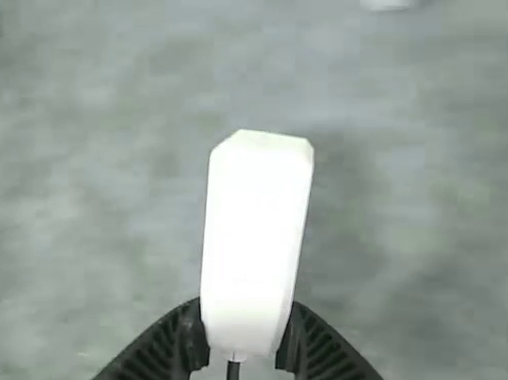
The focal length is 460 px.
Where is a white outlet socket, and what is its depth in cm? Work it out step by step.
Position in the image: (254, 243)
Opposite edges: (235, 361), (265, 132)
Apparent span = sqrt((265 - 235)^2 + (361 - 132)^2) = 231 px
Real span ≈ 6.1 cm
Depth = focal length * real span / apparent span = 460 * 6.1 / 231 = 12.1 cm
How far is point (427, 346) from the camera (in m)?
0.168
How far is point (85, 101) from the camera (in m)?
0.141
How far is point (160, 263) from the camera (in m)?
0.153
